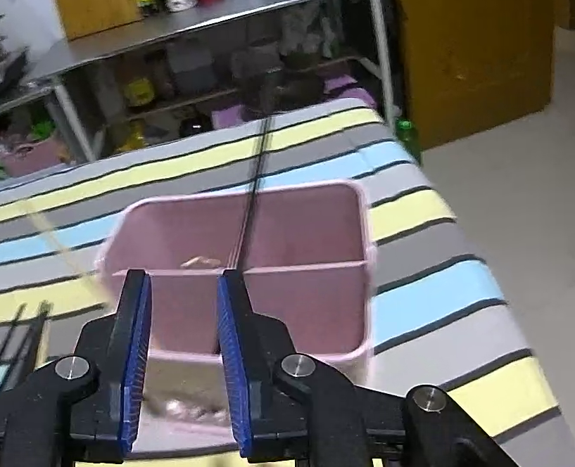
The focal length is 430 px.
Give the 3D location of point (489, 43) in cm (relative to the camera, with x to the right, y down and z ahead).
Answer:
(83.8, -68.8, 145.7)

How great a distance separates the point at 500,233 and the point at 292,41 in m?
0.99

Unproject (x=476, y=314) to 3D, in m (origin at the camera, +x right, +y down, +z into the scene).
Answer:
(0.151, 0.066, 0.313)

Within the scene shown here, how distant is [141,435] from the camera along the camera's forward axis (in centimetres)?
28.5

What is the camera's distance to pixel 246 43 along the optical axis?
4.956 feet

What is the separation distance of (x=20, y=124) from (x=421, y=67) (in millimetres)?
1403

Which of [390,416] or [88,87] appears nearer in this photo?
[390,416]

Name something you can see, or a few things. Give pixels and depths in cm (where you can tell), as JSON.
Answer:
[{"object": "blurred pale wooden stick", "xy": [81, 271], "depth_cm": 42.7}, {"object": "black chopstick", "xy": [253, 188]}, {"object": "pink divided organizer", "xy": [240, 259]}]

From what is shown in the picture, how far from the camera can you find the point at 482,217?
4.514 feet

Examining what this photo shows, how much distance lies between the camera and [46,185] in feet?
1.94

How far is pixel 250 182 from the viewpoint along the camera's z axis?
504mm

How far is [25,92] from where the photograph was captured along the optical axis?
1067mm

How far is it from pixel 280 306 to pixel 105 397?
6.92 inches

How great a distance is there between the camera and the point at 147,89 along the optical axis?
4.768 ft

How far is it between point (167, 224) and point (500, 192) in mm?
1461

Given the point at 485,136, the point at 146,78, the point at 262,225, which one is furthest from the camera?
the point at 485,136

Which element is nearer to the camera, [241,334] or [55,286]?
[241,334]

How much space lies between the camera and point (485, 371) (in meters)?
0.28
